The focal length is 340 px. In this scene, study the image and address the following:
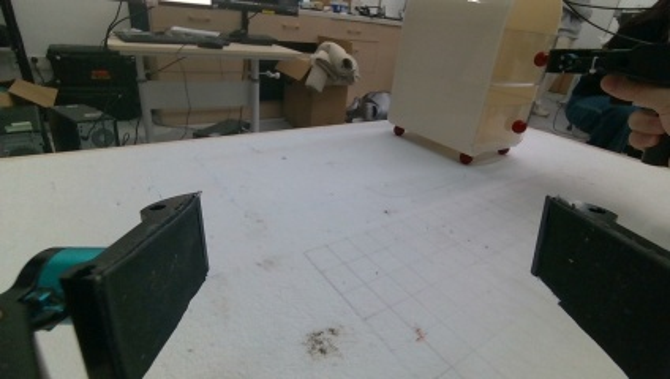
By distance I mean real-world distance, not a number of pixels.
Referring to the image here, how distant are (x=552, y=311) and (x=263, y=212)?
0.747 feet

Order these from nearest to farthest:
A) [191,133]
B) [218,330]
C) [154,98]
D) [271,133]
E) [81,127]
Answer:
[218,330] < [271,133] < [81,127] < [154,98] < [191,133]

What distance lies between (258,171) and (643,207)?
453mm

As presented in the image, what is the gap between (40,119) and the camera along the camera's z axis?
141.3 centimetres

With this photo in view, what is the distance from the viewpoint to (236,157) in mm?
418

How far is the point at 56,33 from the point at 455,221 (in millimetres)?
2659

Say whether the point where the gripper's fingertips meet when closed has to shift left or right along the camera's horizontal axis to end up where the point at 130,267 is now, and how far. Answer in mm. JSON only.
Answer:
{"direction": "left", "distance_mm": 45}

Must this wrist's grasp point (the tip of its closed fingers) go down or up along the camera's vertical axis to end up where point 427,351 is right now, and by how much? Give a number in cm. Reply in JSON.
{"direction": "down", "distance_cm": 7.9}

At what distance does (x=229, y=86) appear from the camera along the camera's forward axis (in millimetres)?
2001

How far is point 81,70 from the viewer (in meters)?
2.006

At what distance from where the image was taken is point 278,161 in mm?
418

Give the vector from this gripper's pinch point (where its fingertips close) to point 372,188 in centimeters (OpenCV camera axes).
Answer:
(3.0, -0.9, 25.7)

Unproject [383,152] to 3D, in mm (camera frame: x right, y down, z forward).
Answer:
(69, -54, 494)

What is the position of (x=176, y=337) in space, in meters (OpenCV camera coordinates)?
(-0.082, 0.076, 0.175)

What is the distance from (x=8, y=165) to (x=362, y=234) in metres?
0.352

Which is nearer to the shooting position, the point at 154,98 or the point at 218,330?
the point at 218,330

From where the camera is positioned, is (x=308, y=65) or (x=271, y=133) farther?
(x=308, y=65)

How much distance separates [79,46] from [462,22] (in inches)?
96.35

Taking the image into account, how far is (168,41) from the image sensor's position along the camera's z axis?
156.3cm

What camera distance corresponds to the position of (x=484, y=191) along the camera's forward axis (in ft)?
1.298

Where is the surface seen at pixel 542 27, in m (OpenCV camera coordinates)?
(0.255, -0.200, 0.418)

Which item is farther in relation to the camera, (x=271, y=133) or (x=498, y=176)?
(x=271, y=133)

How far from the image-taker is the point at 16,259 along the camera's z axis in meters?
0.216

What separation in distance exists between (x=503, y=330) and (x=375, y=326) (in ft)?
0.252

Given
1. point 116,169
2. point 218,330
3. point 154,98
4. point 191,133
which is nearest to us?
point 218,330

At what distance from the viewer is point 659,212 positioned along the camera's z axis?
394 millimetres

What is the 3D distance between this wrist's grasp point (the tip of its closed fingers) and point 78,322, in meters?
0.079
